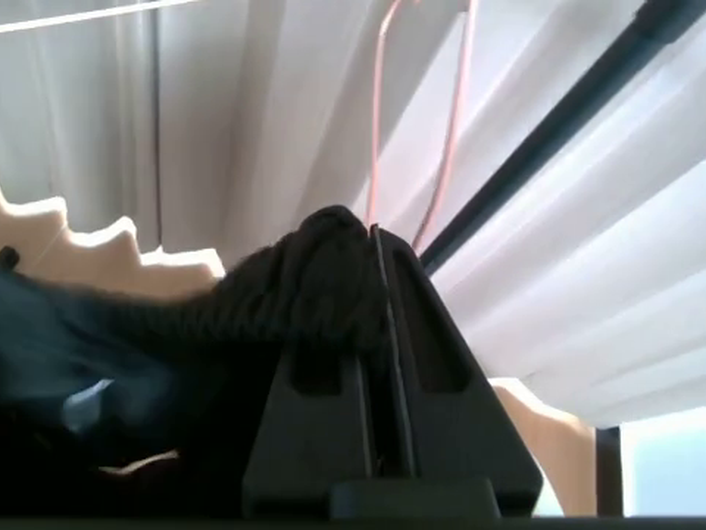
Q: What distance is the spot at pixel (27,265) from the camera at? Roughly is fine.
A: 1.18 m.
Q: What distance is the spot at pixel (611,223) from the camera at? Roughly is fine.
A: 0.82 m.
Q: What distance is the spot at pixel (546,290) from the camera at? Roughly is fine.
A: 1.02 m.
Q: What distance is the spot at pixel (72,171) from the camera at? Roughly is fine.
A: 1.06 m.
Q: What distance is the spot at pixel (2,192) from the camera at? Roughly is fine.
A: 1.23 m.
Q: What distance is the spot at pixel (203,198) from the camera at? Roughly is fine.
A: 1.09 m.
